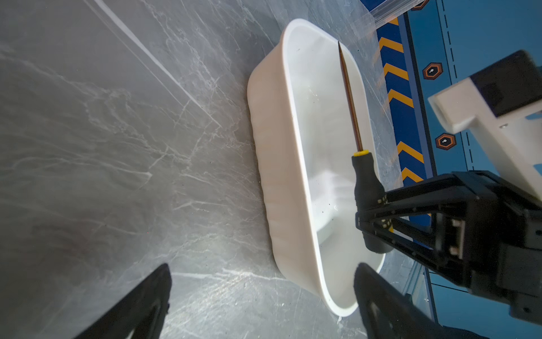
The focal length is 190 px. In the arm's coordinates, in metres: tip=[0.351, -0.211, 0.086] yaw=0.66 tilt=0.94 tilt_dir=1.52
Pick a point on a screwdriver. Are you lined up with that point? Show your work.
Screwdriver: at (369, 193)
Going straight down, the gripper lands at: (201, 252)
Offset right in the image ≈ 0.129 m
Offset up in the image ≈ 0.043 m
Image right, in the arm's axes = (cos(yaw), sin(yaw)) = (cos(0.66), sin(0.66)) = (0.790, 0.613)
Image up, in the arm's axes = (-sin(yaw), cos(yaw)) = (-0.613, 0.790)
Move = offset right × image right + offset up × image up = 0.129 × (0.790, 0.613) + 0.043 × (-0.613, 0.790) = (0.076, 0.113) m
Target = tip + move = (0.351, -0.211) + (0.076, 0.113) = (0.427, -0.098) m
Length of the move = √(0.076² + 0.113²) = 0.136 m
Lined up (within 0.02 m)? 0.136 ≥ 0.02, so no
